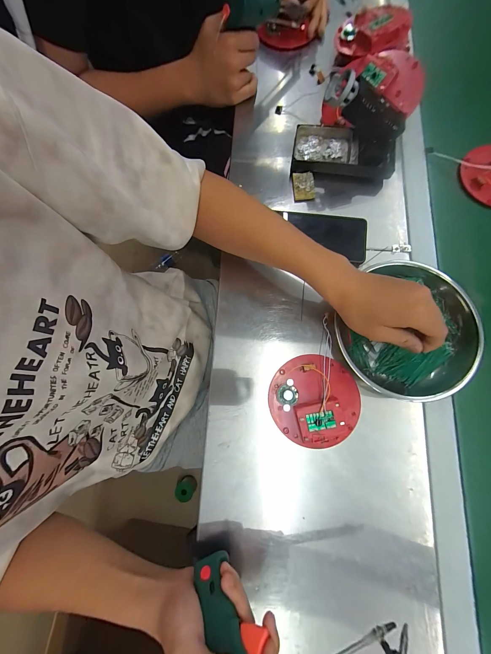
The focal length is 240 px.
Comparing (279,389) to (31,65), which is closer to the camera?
(31,65)

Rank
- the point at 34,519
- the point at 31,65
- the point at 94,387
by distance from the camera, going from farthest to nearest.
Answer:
the point at 34,519 > the point at 94,387 > the point at 31,65

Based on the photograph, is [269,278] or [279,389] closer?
[279,389]

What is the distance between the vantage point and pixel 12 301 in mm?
167

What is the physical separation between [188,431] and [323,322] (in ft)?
0.993

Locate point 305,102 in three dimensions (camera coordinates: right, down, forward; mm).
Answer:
(112, -420, 457)

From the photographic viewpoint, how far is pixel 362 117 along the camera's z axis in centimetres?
35.2

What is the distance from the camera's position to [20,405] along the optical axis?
0.179 m

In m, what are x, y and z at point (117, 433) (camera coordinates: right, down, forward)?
(-0.177, 0.147, 0.337)

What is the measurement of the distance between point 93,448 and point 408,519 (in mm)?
408

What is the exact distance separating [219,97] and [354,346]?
51.5cm

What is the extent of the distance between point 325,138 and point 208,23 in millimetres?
263

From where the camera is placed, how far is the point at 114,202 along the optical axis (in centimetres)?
19.2

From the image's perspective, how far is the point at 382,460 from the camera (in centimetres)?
32.7

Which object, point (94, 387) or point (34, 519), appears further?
point (34, 519)

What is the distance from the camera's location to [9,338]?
168 mm

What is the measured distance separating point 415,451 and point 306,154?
19.43 inches

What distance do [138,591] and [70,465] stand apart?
16.2cm

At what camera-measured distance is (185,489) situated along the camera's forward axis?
93.5 centimetres

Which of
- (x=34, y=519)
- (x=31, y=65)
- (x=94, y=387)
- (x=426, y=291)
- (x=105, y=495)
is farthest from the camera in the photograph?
(x=105, y=495)

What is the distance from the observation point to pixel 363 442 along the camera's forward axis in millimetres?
331

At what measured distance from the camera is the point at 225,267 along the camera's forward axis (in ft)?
1.403

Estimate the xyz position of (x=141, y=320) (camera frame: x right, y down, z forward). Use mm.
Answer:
(-154, -9, 362)
